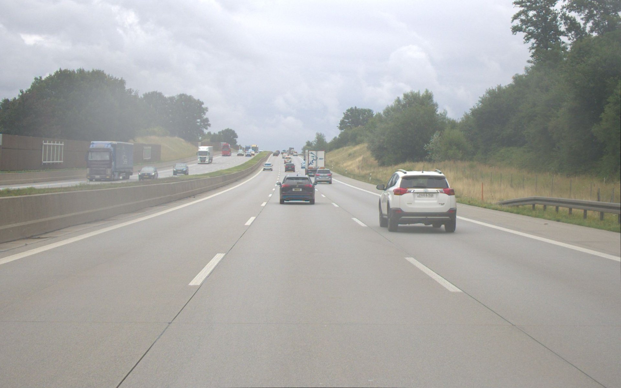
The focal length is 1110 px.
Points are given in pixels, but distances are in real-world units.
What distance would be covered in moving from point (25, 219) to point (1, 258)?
648 centimetres

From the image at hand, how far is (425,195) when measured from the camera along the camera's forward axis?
90.9ft

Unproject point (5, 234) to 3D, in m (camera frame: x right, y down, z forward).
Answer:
(-6.43, 0.94, 23.48)

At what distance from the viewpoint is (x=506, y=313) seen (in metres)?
12.3

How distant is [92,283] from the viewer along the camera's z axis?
15252 mm

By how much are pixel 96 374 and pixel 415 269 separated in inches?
396

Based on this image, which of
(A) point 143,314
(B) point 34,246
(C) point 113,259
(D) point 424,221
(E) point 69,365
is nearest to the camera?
(E) point 69,365

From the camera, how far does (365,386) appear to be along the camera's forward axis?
26.4 ft

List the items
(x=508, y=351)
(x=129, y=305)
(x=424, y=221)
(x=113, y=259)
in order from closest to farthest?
(x=508, y=351), (x=129, y=305), (x=113, y=259), (x=424, y=221)

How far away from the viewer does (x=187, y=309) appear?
486 inches

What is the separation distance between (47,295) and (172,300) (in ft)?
5.68

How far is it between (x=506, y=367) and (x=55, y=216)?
21248 mm

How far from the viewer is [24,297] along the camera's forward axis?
13.4m

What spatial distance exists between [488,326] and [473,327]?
0.51 ft

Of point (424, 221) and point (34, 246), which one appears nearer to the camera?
point (34, 246)

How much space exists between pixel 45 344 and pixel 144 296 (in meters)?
3.88

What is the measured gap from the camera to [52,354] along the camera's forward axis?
9.26m

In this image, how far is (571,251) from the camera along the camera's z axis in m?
22.8

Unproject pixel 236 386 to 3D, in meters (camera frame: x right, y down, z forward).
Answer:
(-0.52, 1.40, 7.96)

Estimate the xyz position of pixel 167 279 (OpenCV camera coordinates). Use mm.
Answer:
(-2020, 1277, 15894)

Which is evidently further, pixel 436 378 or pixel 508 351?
pixel 508 351

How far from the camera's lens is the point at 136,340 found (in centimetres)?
1012

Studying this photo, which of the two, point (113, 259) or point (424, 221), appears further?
point (424, 221)
